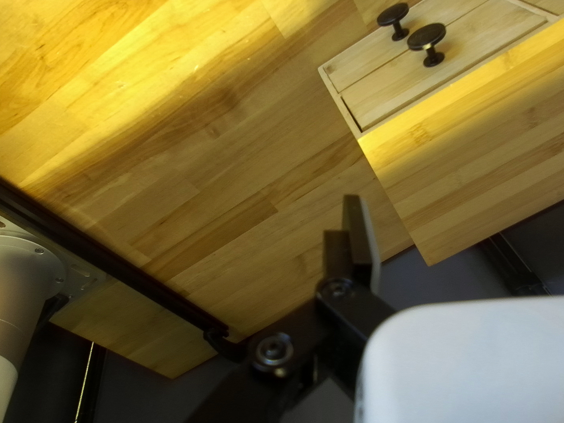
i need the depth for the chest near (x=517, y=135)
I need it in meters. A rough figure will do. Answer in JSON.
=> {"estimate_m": 0.32}
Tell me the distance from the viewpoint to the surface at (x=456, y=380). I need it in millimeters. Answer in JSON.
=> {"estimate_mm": 63}
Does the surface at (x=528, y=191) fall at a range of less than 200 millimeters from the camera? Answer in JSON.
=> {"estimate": false}
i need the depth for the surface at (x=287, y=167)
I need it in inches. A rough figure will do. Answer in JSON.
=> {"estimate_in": 21}
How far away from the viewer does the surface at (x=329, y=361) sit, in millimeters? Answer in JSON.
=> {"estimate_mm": 100}
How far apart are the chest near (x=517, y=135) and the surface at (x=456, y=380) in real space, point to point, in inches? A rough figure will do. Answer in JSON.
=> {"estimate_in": 12}
